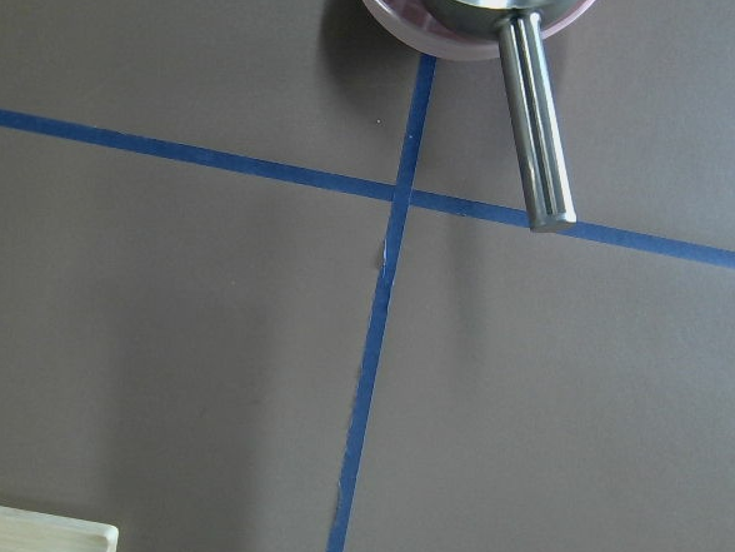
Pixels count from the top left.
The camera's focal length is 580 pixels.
[request] Depth of pixel (666, 281) from the viewer?
[reply] around 0.362 m
[request] What depth would a depth sensor at the camera report for pixel (730, 123)?
[reply] around 0.366 m
[request] How far is pixel (130, 477) from where the picture was taken?
[reply] around 0.341 m
[request] Where along the depth axis is pixel (195, 384), counting from the camera?
[reply] around 0.344 m
[request] So how far away from us is pixel (268, 98) in this picture?
[reply] around 0.348 m
[request] Judge whether pixel (230, 270) lies more than 0.47 m away from the camera.
[reply] nope
[request] what depth is pixel (450, 123) at
[reply] around 0.355 m
[request] Kindly provide the distance between pixel (195, 384) and pixel (730, 123).
[reply] around 0.369 m
